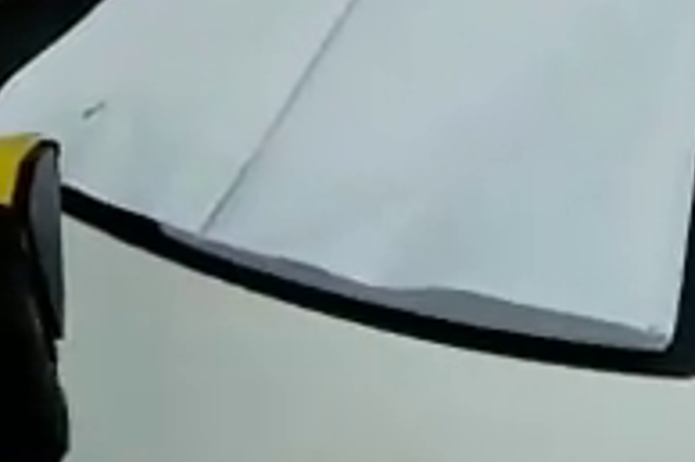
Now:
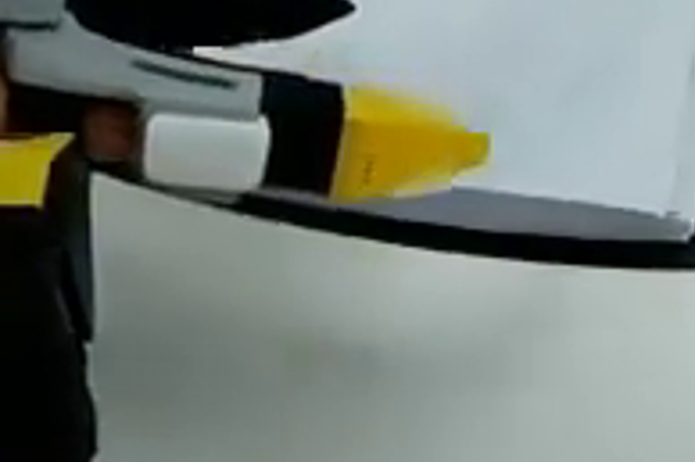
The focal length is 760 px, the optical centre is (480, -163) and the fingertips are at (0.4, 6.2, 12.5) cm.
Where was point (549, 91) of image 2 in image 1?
[534, 193]
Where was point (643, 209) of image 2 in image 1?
[619, 320]
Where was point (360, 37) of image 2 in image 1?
[346, 113]
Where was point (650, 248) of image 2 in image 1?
[626, 355]
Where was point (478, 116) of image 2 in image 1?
[460, 214]
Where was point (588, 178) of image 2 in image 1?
[568, 287]
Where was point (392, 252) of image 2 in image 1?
[374, 336]
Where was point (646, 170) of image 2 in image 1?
[627, 279]
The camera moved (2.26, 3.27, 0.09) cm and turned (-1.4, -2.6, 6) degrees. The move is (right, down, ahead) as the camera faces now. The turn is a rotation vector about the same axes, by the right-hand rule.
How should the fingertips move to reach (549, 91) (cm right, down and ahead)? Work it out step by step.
Same point in image 1: (534, 193)
Lens distortion: too large to triangulate
Estimated depth ≈ 26.6 cm
Right of the camera ≈ 2.5 cm
Down from the camera ≈ 9.3 cm
From the fingertips = (right, down, depth) − fingertips = (2.5, 9.3, 26.6) − (0.4, 6.2, 12.5) = (2.1, 3.1, 14.1) cm
If I closed now, would that point be between the fingertips? no
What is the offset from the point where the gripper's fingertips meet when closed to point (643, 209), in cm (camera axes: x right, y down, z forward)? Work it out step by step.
Same point in image 1: (619, 320)
Lens distortion: too large to triangulate
Estimated depth ≈ 21.0 cm
Right of the camera ≈ 5.0 cm
Down from the camera ≈ 11.5 cm
From the fingertips = (right, down, depth) − fingertips = (5.0, 11.5, 21.0) − (0.4, 6.2, 12.5) = (4.6, 5.3, 8.5) cm
If I closed now, would that point be between the fingertips? no
